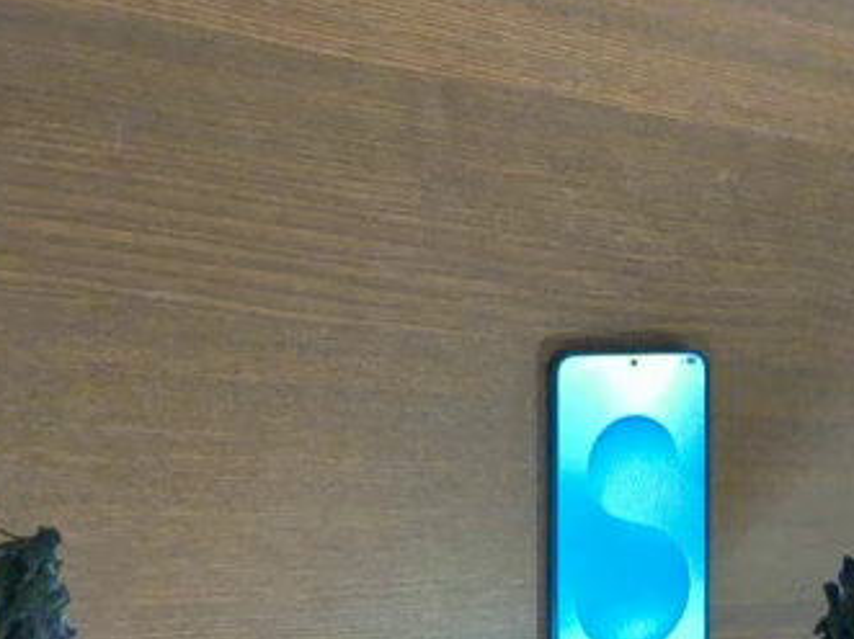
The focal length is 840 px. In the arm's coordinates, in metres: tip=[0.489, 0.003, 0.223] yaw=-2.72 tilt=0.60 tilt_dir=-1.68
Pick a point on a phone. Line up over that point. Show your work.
Phone: pixel (630, 392)
Where the gripper would land: (255, 420)
Error right in the picture ~ 0.155 m
Error up in the picture ~ 0.009 m
Picture right, in the arm's axes = (cos(yaw), sin(yaw)) = (cos(-2.72), sin(-2.72)) = (-0.912, -0.409)
Picture up, in the arm's axes = (-sin(yaw), cos(yaw)) = (0.409, -0.912)
Move = error right * picture right + error up * picture up = 0.155 * (-0.912, -0.409) + 0.009 * (0.409, -0.912) = (-0.138, -0.072) m
Goal = tip + move = (0.489, 0.003) + (-0.138, -0.072) = (0.351, -0.069) m
Length of the move = sqrt((-0.138)**2 + (-0.072)**2) = 0.156 m
Lined up to begin with (within 0.02 m)? 0.156 >= 0.02, so no
